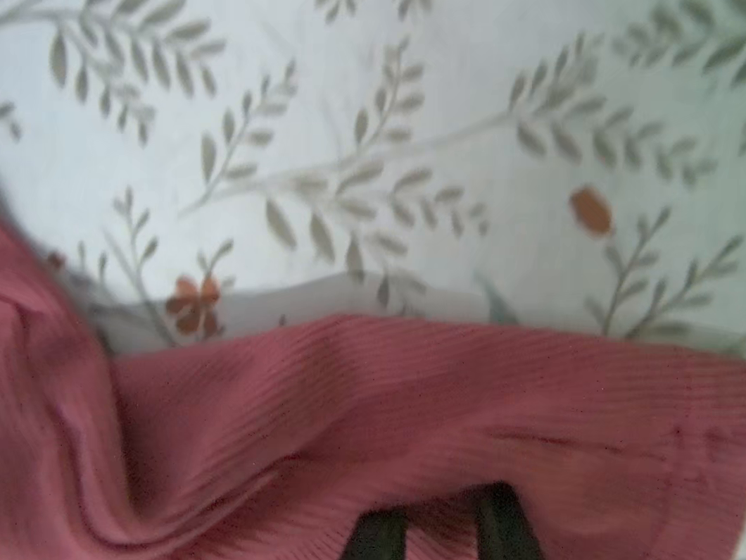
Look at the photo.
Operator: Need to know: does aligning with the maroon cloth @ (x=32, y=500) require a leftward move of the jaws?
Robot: Yes
